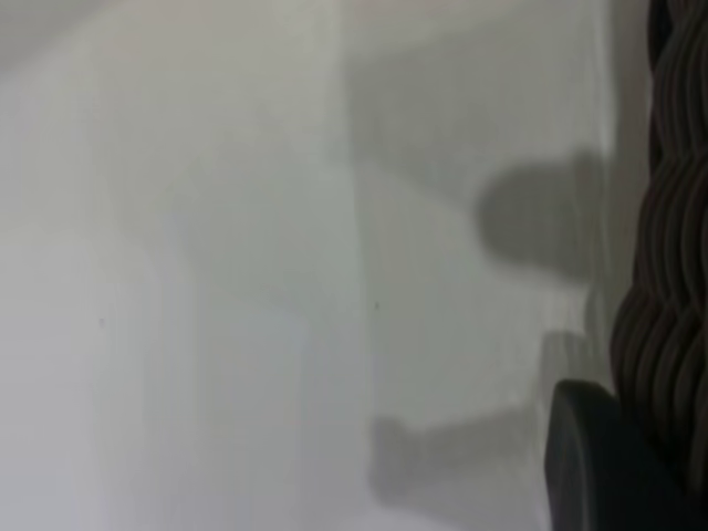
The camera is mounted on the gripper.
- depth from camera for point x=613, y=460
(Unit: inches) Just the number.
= 3.8
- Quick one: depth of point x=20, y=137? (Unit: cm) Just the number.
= 22.9
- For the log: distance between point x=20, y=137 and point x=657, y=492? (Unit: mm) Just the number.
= 219
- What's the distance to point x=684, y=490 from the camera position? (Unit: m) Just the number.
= 0.096
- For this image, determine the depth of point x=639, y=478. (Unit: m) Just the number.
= 0.093
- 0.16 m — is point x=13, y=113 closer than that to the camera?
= no
